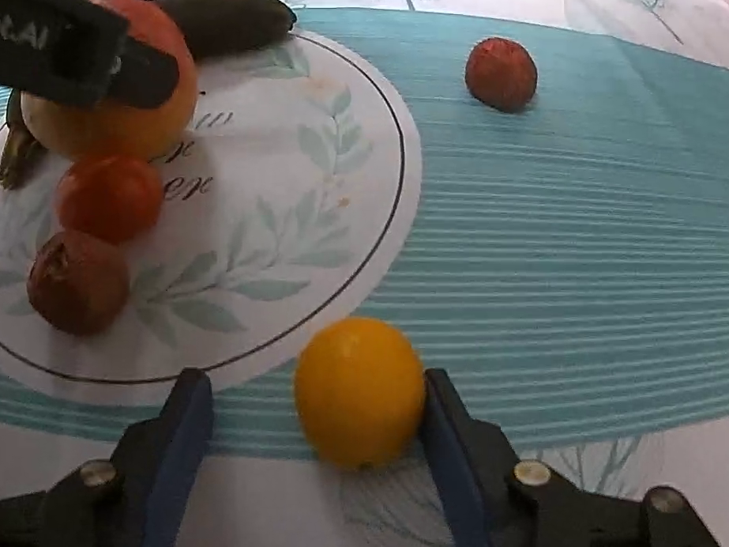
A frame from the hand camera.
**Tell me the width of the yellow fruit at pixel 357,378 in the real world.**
Roughly 2.9 centimetres

